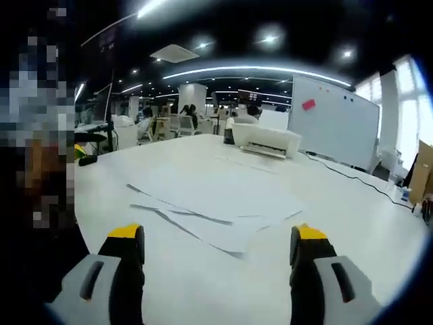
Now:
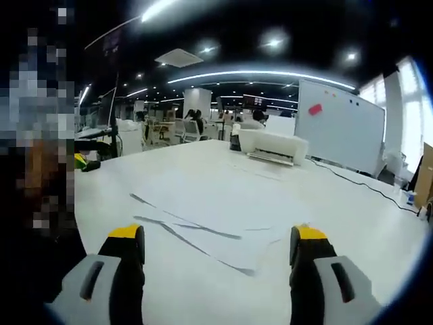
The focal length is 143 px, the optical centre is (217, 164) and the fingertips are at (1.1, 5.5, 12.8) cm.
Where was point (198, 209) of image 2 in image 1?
[191, 197]
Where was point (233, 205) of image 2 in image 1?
[225, 194]
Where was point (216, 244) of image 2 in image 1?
[208, 229]
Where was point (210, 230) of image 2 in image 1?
[202, 216]
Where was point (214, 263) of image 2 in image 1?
[206, 248]
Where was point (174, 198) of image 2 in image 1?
[168, 188]
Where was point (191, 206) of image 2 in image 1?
[185, 195]
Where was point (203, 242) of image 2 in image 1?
[196, 227]
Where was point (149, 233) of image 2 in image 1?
[145, 220]
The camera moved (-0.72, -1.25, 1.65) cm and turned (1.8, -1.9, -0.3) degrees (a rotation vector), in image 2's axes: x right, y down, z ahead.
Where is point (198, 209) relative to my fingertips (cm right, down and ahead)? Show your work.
Match in image 1: (191, 197)
Lens distortion: small
Without the rotation = (191, 197) rotated by (-1.8, 1.9, 0.3) degrees = (196, 201)
Parallax in y = 201 - 209 = -8 px, too small to triangulate
Estimated depth ~ 30.7 cm
Right of the camera ~ -4.2 cm
Down from the camera ~ 10.0 cm
Offset = (right, down, depth) - fingertips = (-4.2, 10.0, 30.7) - (1.1, 5.5, 12.8) = (-5.3, 4.5, 17.9) cm
Between the fingers? no
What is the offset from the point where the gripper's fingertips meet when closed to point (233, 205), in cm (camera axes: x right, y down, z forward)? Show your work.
Match in image 1: (225, 194)
Lens distortion: small
Without the rotation = (225, 194) rotated by (-1.8, 1.9, 0.3) degrees = (230, 199)
Parallax in y = 199 - 205 = -6 px, too small to triangulate
Estimated depth ~ 33.2 cm
Right of the camera ~ 4.0 cm
Down from the camera ~ 9.8 cm
Offset = (right, down, depth) - fingertips = (4.0, 9.8, 33.2) - (1.1, 5.5, 12.8) = (2.9, 4.3, 20.4) cm
Between the fingers? no
